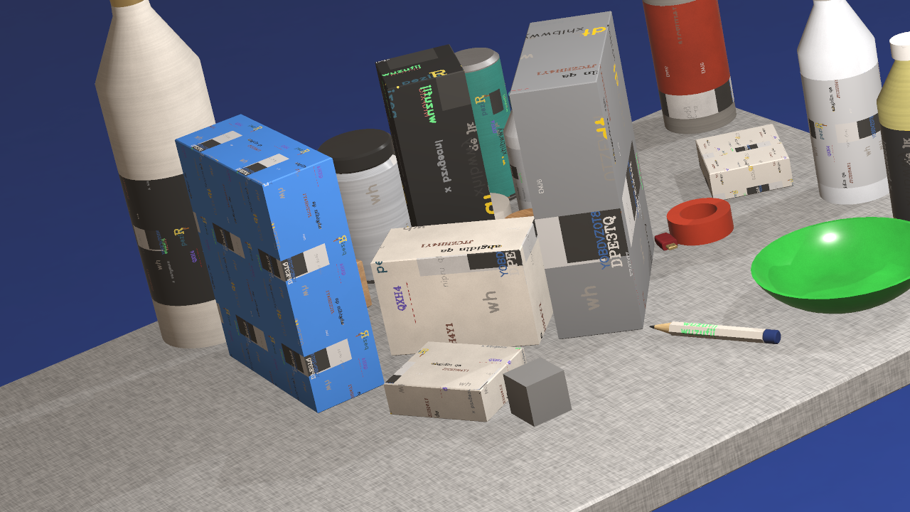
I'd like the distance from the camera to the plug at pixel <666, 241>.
2.30 m

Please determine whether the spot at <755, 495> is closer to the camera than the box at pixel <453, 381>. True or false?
false

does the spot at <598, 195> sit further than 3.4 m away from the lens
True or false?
false

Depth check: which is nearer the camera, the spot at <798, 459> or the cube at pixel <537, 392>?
the cube at pixel <537, 392>

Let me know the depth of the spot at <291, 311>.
2.12 m

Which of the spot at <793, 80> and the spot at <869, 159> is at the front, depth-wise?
the spot at <869, 159>

